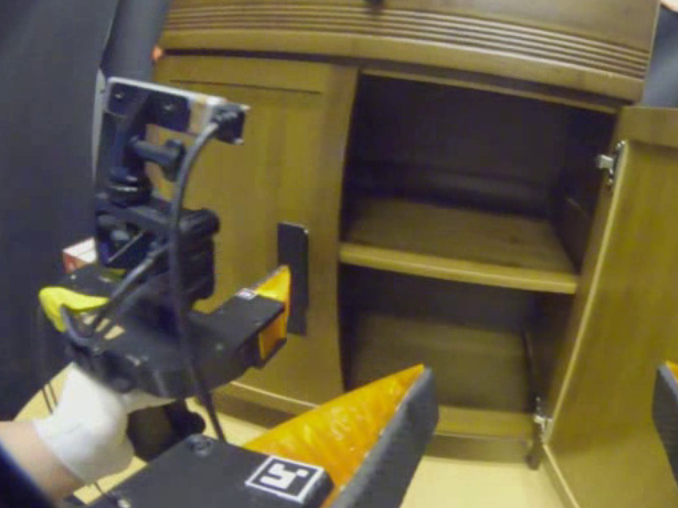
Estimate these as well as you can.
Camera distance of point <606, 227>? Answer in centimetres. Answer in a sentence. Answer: The distance from the camera to point <606, 227> is 32.3 cm.
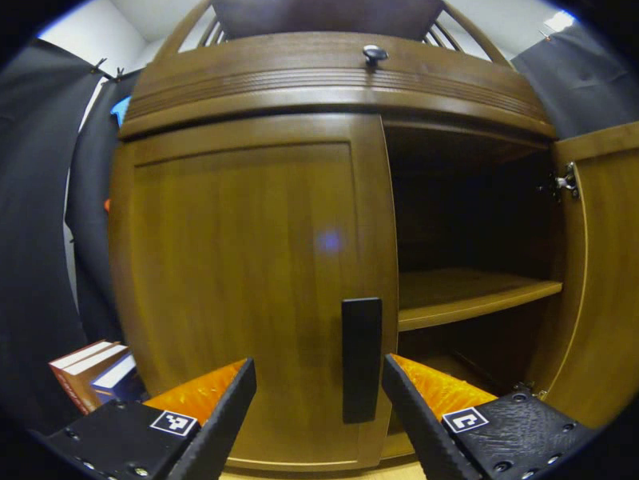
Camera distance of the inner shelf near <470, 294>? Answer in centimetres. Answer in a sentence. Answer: The distance from the camera to the inner shelf near <470, 294> is 25.0 cm.
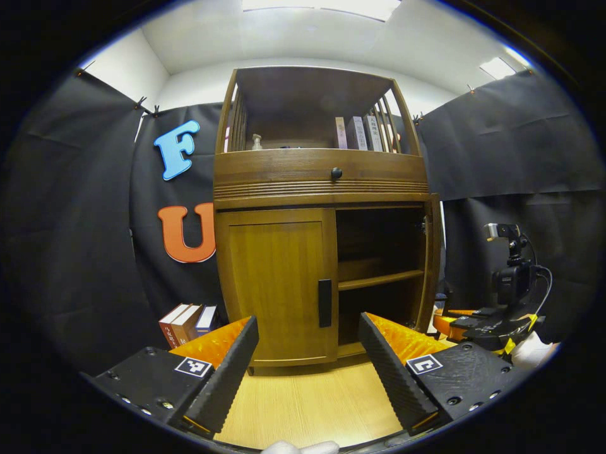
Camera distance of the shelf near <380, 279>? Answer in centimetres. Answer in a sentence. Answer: The distance from the camera to the shelf near <380, 279> is 45.9 cm.
